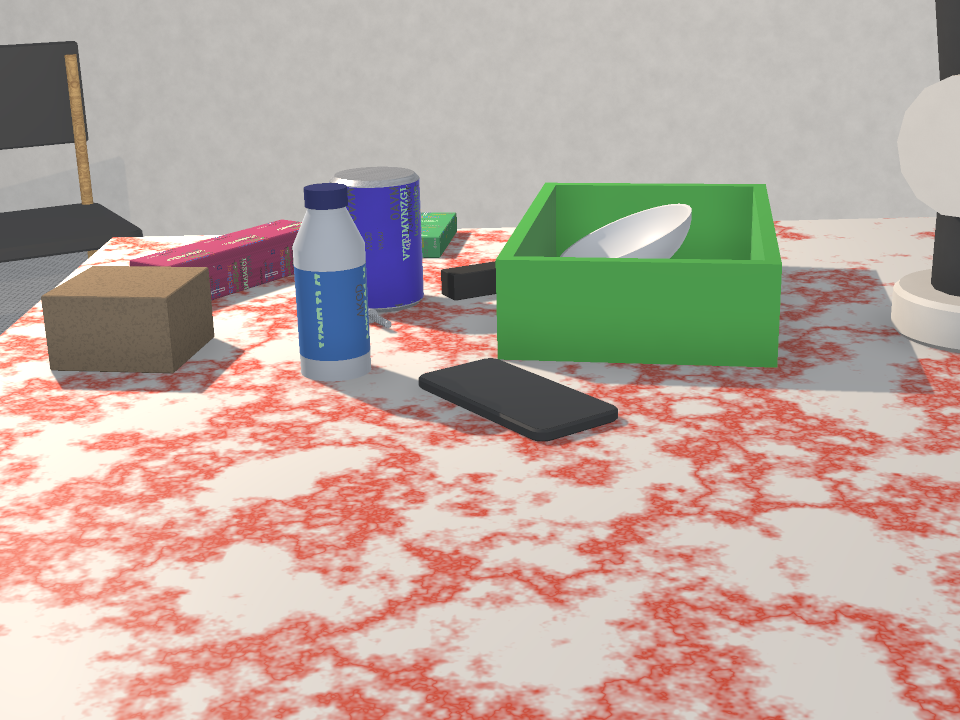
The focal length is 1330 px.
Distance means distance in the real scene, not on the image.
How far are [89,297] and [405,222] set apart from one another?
0.866 feet

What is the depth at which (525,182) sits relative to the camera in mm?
4322

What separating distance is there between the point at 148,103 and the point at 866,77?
93.89 inches

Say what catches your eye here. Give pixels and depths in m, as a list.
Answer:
- box (128,319): 0.948 m
- bottle (331,288): 0.911 m

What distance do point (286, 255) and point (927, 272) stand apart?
556 millimetres

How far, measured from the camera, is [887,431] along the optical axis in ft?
2.675

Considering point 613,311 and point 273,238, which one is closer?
point 613,311

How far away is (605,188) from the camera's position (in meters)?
1.209

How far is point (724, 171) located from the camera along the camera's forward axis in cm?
414.5

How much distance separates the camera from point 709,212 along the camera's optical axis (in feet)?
3.938

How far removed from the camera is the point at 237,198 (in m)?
4.608

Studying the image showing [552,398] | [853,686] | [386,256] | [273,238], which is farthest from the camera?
[273,238]

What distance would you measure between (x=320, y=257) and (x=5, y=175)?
4.280 m

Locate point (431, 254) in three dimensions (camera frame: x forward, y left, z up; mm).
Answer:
(1274, 47, 101)

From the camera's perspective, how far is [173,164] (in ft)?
15.197

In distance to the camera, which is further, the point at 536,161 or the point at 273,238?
the point at 536,161

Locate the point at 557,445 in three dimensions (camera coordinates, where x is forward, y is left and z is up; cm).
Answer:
(80.6, -4.7, -5.2)

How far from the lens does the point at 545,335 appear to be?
0.958 metres
